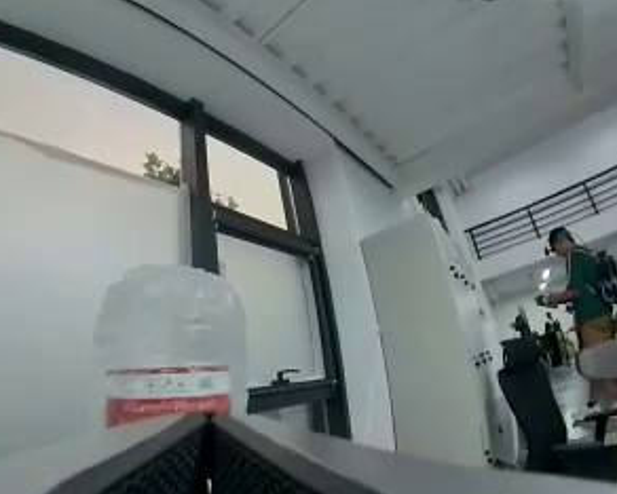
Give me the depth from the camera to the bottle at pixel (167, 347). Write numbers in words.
Forty-one centimetres

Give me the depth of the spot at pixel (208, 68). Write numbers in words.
One hundred forty-seven centimetres

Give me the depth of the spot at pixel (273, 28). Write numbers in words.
One hundred fifty-nine centimetres

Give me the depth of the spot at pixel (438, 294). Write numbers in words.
One hundred sixty-one centimetres

